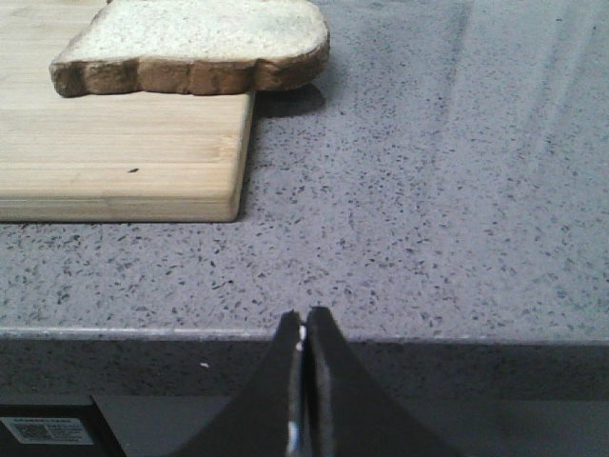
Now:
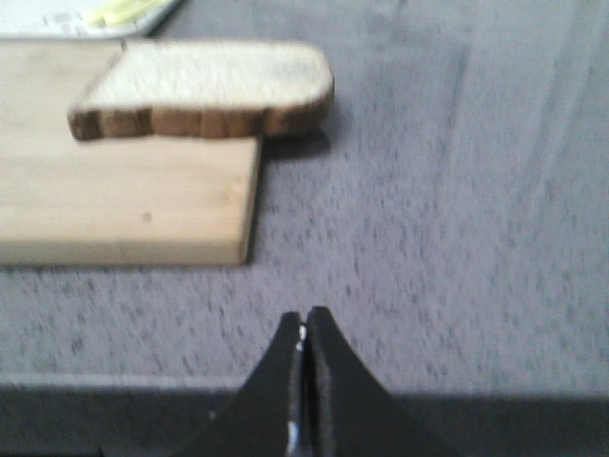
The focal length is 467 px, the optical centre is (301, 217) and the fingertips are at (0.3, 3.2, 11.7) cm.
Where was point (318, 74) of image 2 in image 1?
[312, 26]
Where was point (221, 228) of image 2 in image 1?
[211, 183]
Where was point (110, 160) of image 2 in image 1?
[95, 115]
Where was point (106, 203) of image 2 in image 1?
[91, 157]
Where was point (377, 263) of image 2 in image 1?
[372, 217]
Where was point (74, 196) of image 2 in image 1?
[58, 151]
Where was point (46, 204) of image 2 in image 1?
[28, 159]
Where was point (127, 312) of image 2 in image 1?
[114, 266]
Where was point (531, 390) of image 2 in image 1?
[526, 336]
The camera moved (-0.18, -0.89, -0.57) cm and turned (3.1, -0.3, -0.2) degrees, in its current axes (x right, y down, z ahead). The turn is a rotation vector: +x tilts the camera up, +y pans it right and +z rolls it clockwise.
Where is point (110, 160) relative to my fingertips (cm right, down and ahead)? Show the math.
Same point in image 1: (95, 115)
Lens distortion: small
Corrected for the turn = (95, 115) rotated by (-3.1, 0.3, 0.2) degrees = (100, 141)
Shift in y = 141 - 160 = -19 px
Pixels from centre = 141 - 217 = -76 px
Depth = (focal length * move down - pixels from centre * move ahead) / shift = (467 * (-0.89) - (-76) * (-0.57)) / (-19) = (-415.63 - 43.32) / (-19) = -458.95 / (-19) = 24.2 cm
Right of the camera = (x - centre x) * depth / focal length = (110 - 301) * 24.2 / 467 = -9.9 cm
Down from the camera = (y - centre y) * depth / focal length = (160 - 217) * 24.2 / 467 = -3.0 cm
From the fingertips = (right, down, depth) - fingertips = (-9.9, -3.0, 24.2) - (0.3, 3.2, 11.7) = (-10.2, -6.2, 12.5) cm
Between the fingers? no
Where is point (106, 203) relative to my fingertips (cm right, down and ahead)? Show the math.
Same point in image 1: (91, 157)
Lens distortion: small
Corrected for the turn = (91, 157) rotated by (-3.1, 0.3, 0.2) degrees = (95, 182)
Shift in y = 182 - 203 = -21 px
Pixels from centre = 182 - 217 = -35 px
Depth = (focal length * move down - pixels from centre * move ahead) / shift = (467 * (-0.89) - (-35) * (-0.57)) / (-21) = (-415.63 - 19.95) / (-21) = -435.58 / (-21) = 20.7 cm
Right of the camera = (x - centre x) * depth / focal length = (106 - 301) * 20.7 / 467 = -8.6 cm
Down from the camera = (y - centre y) * depth / focal length = (203 - 217) * 20.7 / 467 = -0.6 cm
From the fingertips = (right, down, depth) - fingertips = (-8.6, -0.6, 20.7) - (0.3, 3.2, 11.7) = (-8.9, -3.8, 9.0) cm
Between the fingers? no
